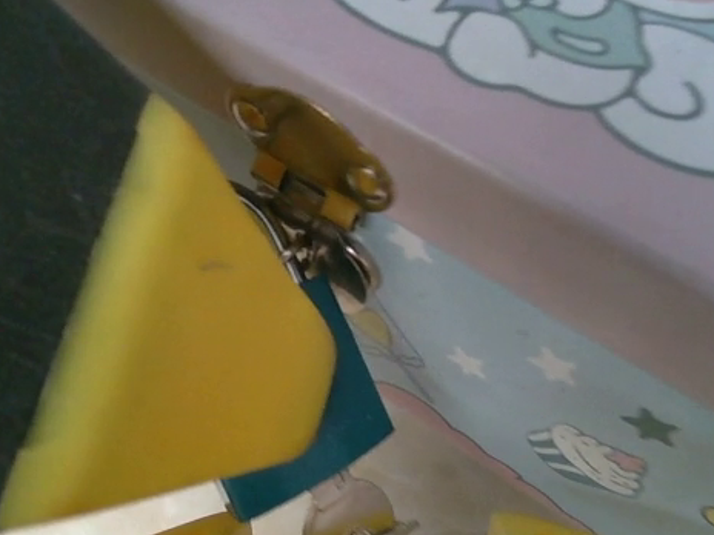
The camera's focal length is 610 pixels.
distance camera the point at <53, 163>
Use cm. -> 4.6 cm
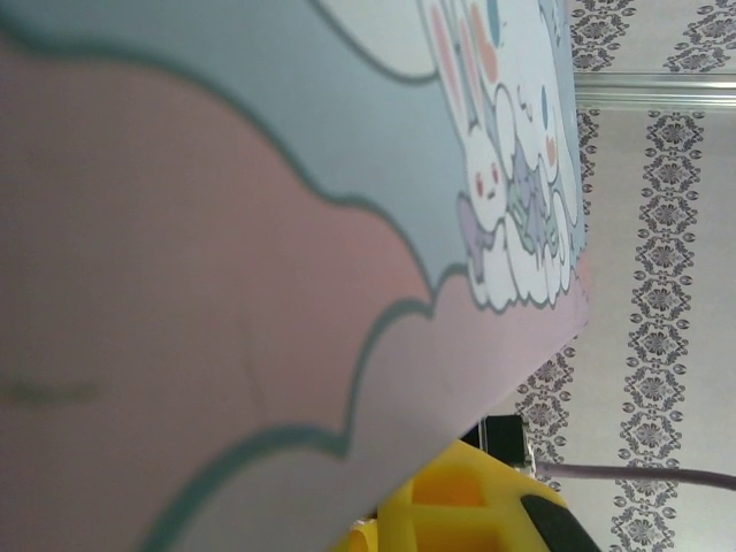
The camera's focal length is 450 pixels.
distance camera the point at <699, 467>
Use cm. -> 55.9 cm
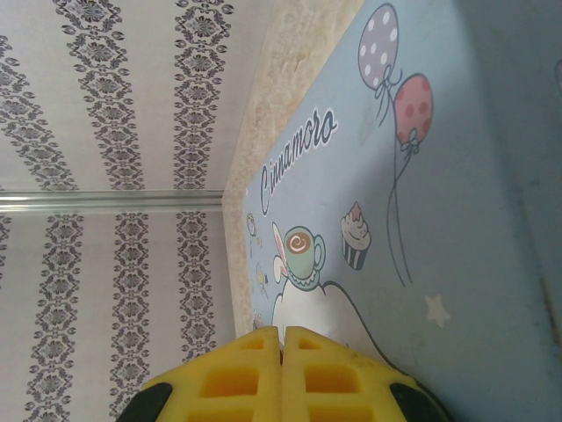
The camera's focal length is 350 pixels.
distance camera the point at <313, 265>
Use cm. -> 11.9 cm
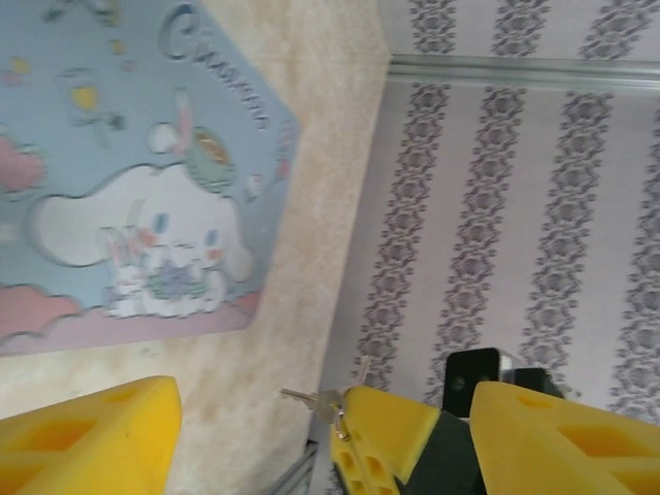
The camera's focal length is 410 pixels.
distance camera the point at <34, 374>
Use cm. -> 19.6 cm
